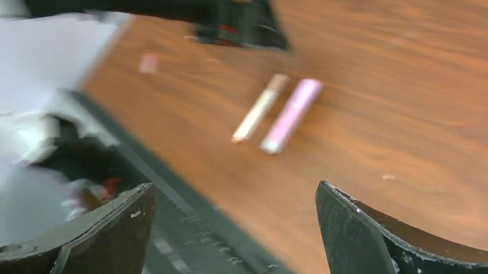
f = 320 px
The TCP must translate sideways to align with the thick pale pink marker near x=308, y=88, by 100 mm to the right.
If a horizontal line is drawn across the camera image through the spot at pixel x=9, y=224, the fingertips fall above it.
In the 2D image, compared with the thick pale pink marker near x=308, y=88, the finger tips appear lower.
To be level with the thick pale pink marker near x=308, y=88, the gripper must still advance 268 mm.
